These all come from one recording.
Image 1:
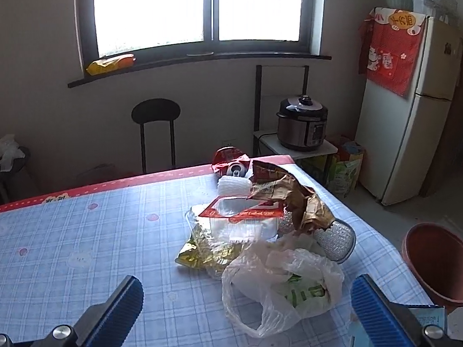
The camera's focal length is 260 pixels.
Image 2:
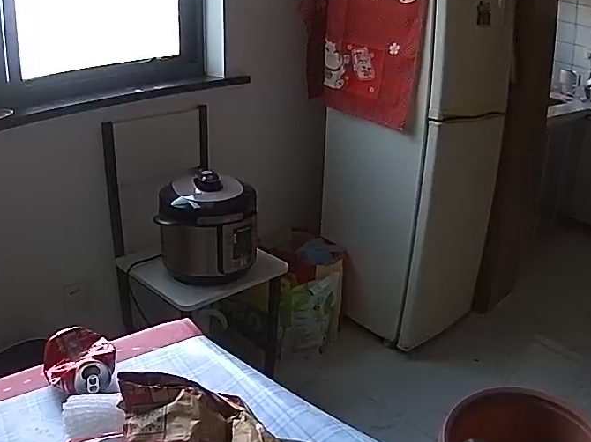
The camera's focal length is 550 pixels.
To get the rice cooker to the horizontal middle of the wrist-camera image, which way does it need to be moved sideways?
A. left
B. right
B.
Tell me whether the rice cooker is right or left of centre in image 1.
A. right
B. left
A.
